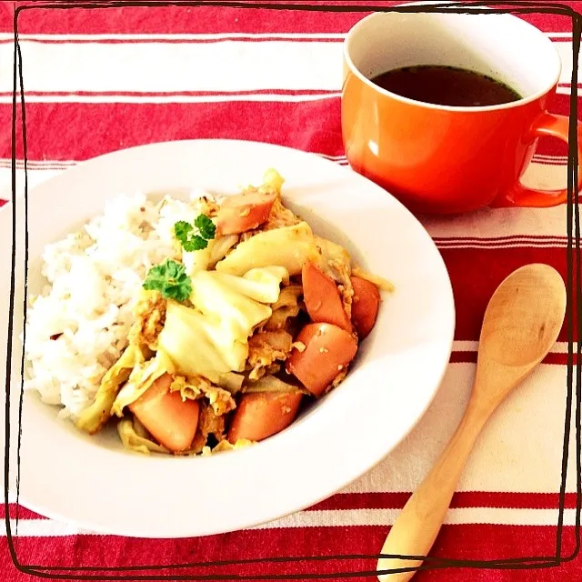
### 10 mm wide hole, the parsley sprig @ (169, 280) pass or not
nope

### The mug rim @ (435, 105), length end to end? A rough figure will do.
117 mm

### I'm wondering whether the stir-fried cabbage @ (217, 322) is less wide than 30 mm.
nope

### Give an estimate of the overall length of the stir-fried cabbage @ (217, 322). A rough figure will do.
68 mm

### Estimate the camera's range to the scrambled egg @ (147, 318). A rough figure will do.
488 mm

